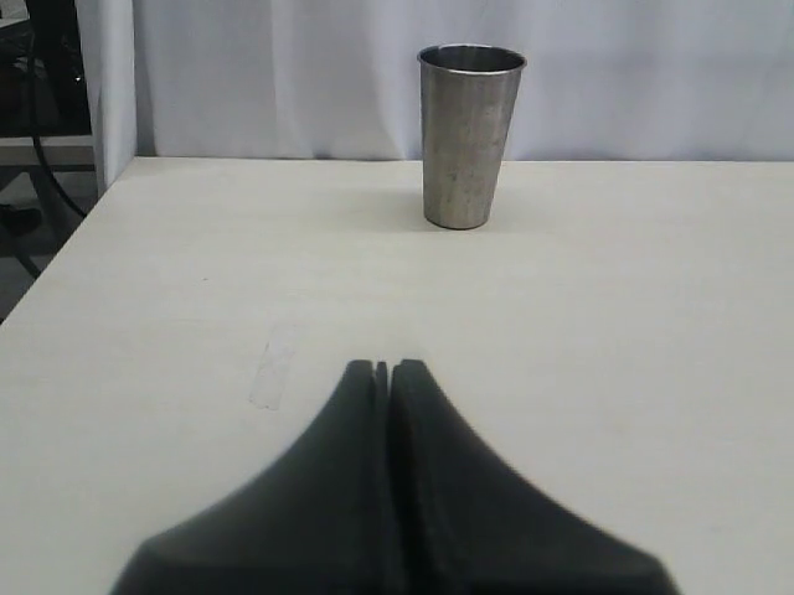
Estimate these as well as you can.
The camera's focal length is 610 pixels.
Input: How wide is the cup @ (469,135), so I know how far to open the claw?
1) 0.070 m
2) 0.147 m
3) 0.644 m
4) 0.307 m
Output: 1
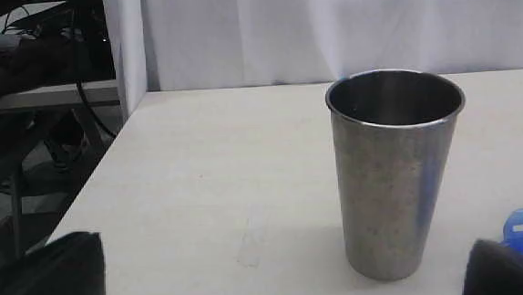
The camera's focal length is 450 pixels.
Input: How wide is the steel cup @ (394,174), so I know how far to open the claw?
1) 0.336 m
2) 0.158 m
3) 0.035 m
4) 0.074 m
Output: 4
